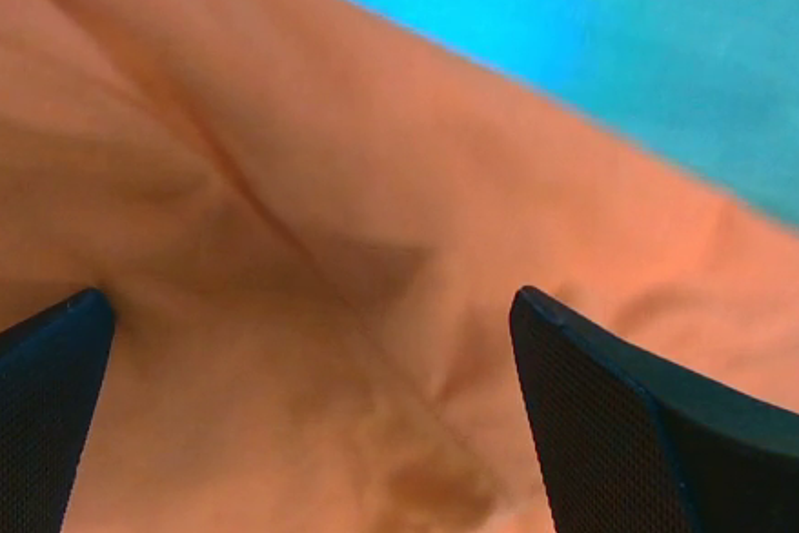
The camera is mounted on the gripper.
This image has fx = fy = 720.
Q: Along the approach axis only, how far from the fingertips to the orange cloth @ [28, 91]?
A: 2.3 centimeters.
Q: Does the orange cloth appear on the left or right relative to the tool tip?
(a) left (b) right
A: (a)
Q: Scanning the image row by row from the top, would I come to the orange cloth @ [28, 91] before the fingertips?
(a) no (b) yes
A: (b)
